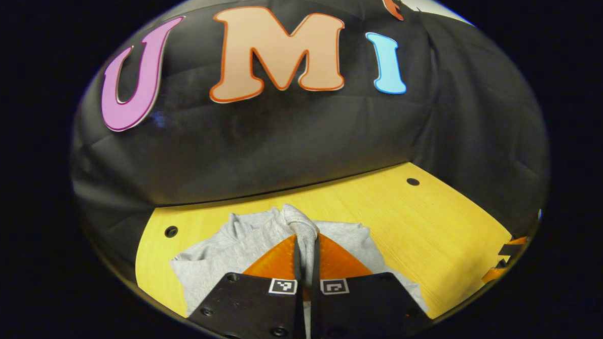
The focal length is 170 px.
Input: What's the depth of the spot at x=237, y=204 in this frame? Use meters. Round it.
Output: 0.45
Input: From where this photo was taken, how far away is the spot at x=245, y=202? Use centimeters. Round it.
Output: 46
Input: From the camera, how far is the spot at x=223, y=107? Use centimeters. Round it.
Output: 31
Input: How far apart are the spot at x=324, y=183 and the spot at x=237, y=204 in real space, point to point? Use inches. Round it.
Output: 12
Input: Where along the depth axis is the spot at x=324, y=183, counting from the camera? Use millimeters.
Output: 538
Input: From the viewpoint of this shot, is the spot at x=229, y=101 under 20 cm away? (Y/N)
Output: N
